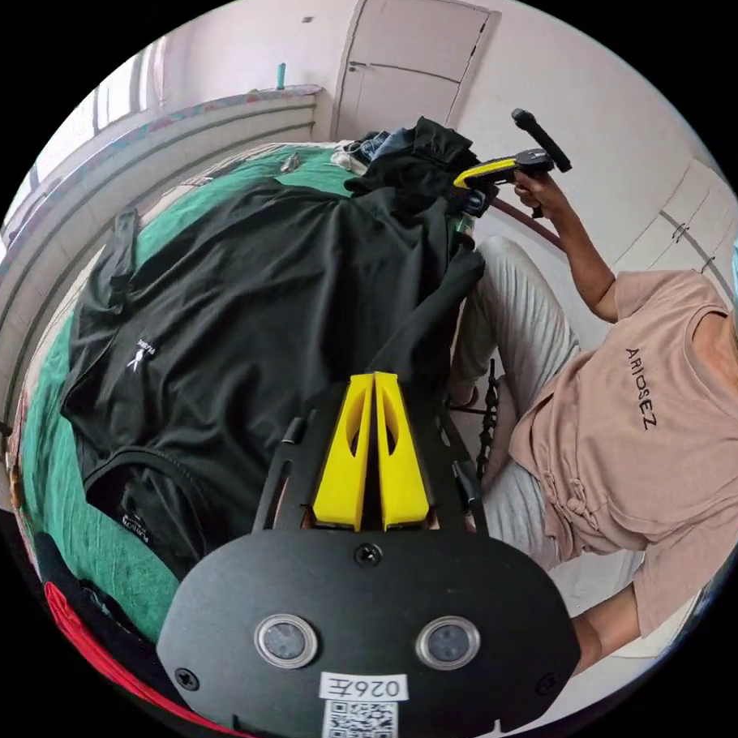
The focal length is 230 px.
What's the depth to the spot at pixel (314, 215)?
A: 43.2 centimeters B: 69.9 centimeters C: 183.3 centimeters D: 113.2 centimeters
-> A
Tell me whether the spot at pixel (504, 263) is closer to the camera than the spot at pixel (580, 385).
A: No B: Yes
-> A
Is the spot at pixel (277, 304) located more distant from the camera compared to the spot at pixel (437, 240)?
A: No B: Yes
-> A
So how far is the spot at pixel (559, 331) from the spot at pixel (277, 304)?
A: 53.1 centimeters B: 35.9 centimeters
-> A
